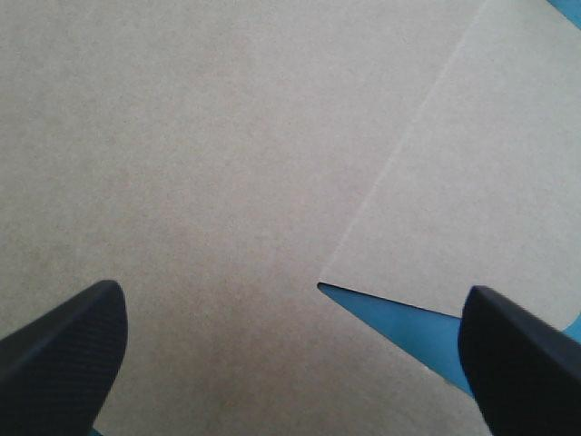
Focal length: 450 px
> What's the camera depth reading for the spot at pixel (202, 26)? Give it in centimeters.
approx. 22.7 cm
> Find the distance between the spot at pixel (401, 115) and the camera. Give it in centimeters.
approx. 20.8 cm
> Can you tell how far the spot at pixel (384, 72) is from the camera? Give it in centimeters.
approx. 21.3 cm
> what is distance of the spot at pixel (459, 178) to the camera
Give it in centimeters.
approx. 19.9 cm
> What distance separates the spot at pixel (362, 310) from the camera? Give it in centimeters.
approx. 18.9 cm
> Tell me how far into the scene the spot at pixel (527, 288) sits, measured from the camera. Give it in centimeters.
approx. 18.6 cm
> what depth is the spot at pixel (133, 341) at
Give it in centimeters.
approx. 19.3 cm
